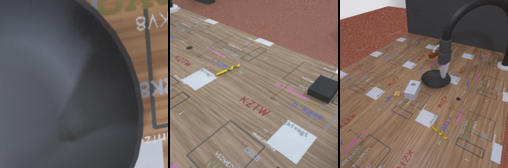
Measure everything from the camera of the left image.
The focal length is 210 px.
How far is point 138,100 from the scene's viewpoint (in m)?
0.127

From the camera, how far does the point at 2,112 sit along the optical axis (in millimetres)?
140

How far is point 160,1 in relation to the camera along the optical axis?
158 millimetres

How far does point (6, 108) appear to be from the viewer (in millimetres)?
140

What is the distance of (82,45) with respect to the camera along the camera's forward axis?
0.434 ft

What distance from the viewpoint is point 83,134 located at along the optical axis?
0.148 metres
